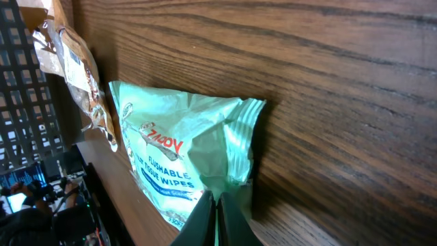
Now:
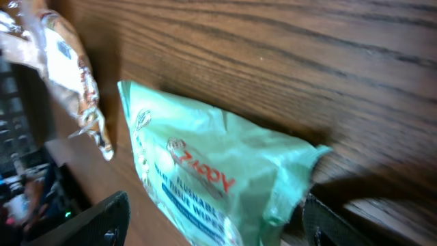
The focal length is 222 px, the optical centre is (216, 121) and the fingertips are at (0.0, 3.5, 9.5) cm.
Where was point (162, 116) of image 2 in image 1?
[140, 106]
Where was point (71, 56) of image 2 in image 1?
[79, 61]
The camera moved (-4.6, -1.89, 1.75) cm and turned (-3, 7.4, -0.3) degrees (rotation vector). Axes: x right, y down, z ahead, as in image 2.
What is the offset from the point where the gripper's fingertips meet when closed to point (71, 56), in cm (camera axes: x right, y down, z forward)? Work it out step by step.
Match in image 1: (79, 61)
Lens distortion: small
Corrected for the turn = (79, 61) rotated by (3, -7.4, 0.3) degrees = (33, 41)
Disparity in x = 33 - 71 = -38 px
Pixels from centre = 33 - 216 = -183 px
Depth = (focal length · move right - pixels from centre · move ahead) / disparity = (222 · (-4.6) - (-183) · 1.75) / (-38) = (-1021.2 - (-320.25)) / (-38) = -700.95 / (-38) = 18.4 cm
Right of the camera ≈ -12.2 cm
Down from the camera ≈ -5.5 cm
Offset = (right, down, depth) - fingertips = (-12.2, -5.5, 18.4) - (0.0, 3.5, 9.5) = (-12.2, -9.0, 8.9) cm
Is that point where the fingertips would close? no
